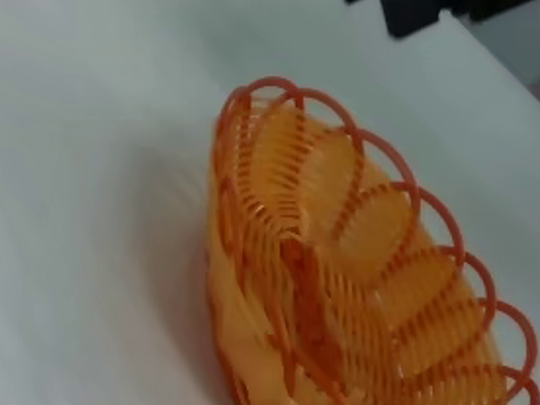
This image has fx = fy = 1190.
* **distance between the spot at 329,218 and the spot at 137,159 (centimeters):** 7.7
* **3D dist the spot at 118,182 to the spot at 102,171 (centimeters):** 0.7
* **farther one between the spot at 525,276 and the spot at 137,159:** spot at 525,276
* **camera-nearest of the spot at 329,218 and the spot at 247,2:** spot at 329,218
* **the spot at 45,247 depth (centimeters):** 37.2
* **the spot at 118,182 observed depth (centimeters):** 42.4
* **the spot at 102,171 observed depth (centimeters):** 42.2
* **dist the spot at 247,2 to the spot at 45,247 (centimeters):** 27.1
